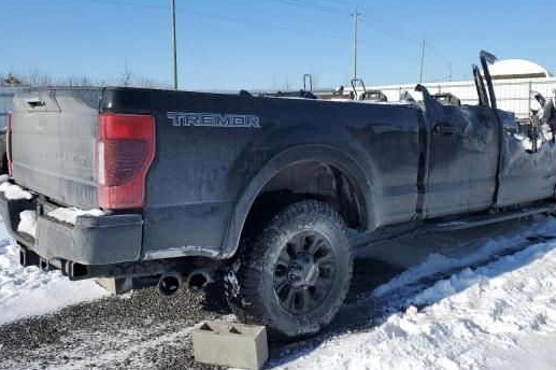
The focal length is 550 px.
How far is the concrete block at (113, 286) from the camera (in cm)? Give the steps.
Edge pixels: (96, 282), (132, 282)
True span: about 22.7 cm
Span in pixels = 132 - 96 = 36 px
Distance from the camera = focal length * true span / span in pixels = 550 * 22.7 / 36 = 346.8 cm
